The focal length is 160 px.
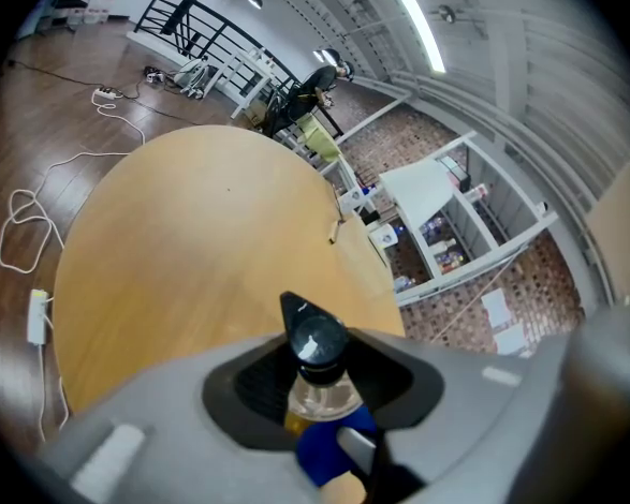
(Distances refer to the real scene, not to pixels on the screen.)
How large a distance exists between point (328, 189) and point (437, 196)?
0.413 m

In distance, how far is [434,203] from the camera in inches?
15.74

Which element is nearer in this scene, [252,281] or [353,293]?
[252,281]

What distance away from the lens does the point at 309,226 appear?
0.376 meters

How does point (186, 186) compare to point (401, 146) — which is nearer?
point (186, 186)

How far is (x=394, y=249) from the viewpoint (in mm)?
1710

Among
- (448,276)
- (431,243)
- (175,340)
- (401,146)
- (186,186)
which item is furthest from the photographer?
(401,146)

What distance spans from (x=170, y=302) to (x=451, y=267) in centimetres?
136.0

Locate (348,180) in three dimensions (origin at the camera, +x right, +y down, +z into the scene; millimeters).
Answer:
(375, -807, 1720)

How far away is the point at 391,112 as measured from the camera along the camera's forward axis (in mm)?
2366

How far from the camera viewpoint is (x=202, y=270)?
150 millimetres

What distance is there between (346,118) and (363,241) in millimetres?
3959

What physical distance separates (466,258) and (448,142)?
1.677 m

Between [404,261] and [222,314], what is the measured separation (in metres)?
1.794

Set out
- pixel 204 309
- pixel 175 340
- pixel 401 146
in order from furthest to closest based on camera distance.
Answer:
pixel 401 146 → pixel 204 309 → pixel 175 340

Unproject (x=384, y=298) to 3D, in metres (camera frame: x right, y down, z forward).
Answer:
(0.281, 0.189, 0.613)

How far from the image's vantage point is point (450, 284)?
1.224 metres

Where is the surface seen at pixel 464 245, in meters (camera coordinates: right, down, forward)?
(1.424, -0.065, 1.224)

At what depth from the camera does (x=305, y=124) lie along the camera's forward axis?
1859 millimetres

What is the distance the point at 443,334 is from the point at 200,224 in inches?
71.09

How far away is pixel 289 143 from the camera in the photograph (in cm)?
243.4

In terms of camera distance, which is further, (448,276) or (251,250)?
(448,276)

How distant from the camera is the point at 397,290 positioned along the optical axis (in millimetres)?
1167
